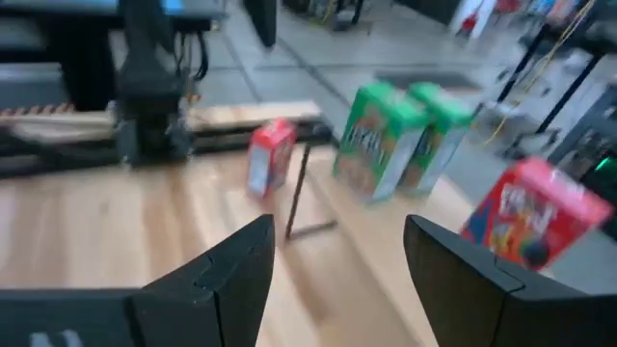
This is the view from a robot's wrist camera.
> Checking alignment with the red box @ (538,210): does the arm go left or right?
right
> the green cereal box @ (388,120) less than 50 cm from the end effector fingertips
Yep
> How far in front of the end effector tip, along its axis, is the red box @ (538,210), in cm? A rough figure will do. Number only.
14
